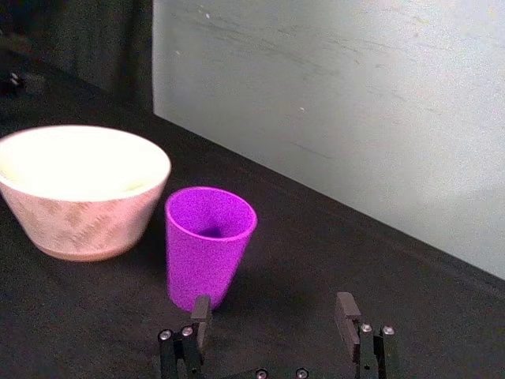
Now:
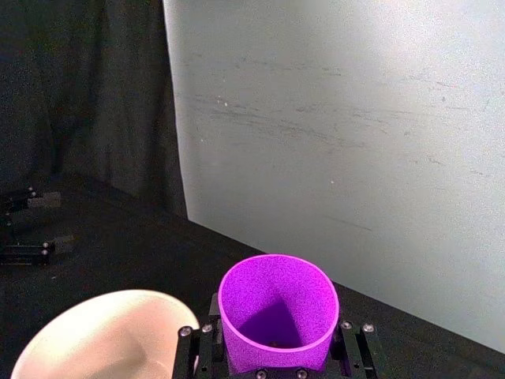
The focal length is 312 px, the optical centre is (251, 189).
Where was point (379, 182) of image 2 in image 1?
[344, 112]
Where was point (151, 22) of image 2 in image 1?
out of view
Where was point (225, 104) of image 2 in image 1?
[206, 15]
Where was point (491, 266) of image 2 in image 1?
[424, 197]
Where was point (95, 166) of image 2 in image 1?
[60, 61]
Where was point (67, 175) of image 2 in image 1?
[28, 61]
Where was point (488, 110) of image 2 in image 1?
[451, 51]
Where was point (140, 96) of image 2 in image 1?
out of view
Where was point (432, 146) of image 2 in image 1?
[397, 80]
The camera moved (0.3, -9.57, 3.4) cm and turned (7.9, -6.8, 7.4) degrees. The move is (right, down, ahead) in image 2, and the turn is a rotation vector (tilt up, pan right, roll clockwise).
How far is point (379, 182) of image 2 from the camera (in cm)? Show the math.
Same point in image 1: (344, 112)
Lens distortion: small
Corrected for the turn = (344, 112) rotated by (-7.9, 6.8, -7.4) degrees = (374, 140)
Parallax in y = 140 - 182 = -42 px
Pixels from centre = 140 - 189 = -49 px
Depth = (focal length × move down - pixels from centre × move ahead) / parallax = (312 × (-9.57) - (-49) × 3.4) / (-42) = (-2985.84 - (-166.6)) / (-42) = -2819.24 / (-42) = 67.1 cm
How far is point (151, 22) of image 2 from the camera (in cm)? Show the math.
Same point in image 1: out of view, so can't triangulate
Estimated depth ≈ 79.3 cm
